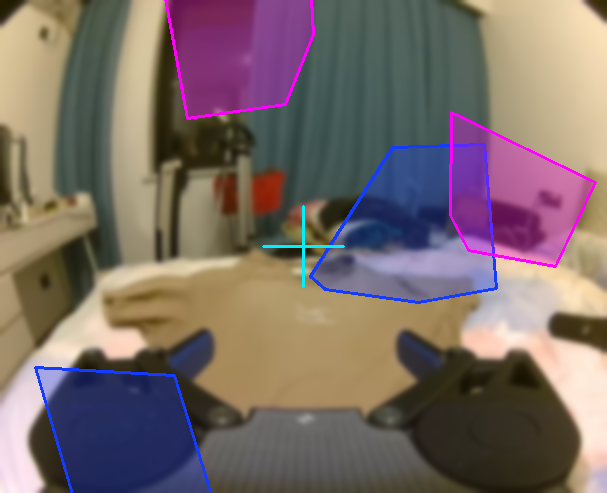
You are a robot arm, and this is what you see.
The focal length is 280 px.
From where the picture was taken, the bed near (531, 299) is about 51.2 centimeters away.
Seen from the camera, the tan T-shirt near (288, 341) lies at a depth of 38.6 centimeters.
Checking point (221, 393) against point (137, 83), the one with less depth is point (221, 393).
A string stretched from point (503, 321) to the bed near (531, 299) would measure 15.9 centimeters.
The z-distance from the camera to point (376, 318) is 45.7 centimeters.
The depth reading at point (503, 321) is 45.3 centimeters.
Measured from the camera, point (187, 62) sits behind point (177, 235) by 35.8 centimeters.
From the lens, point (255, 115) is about 153.7 centimeters away.
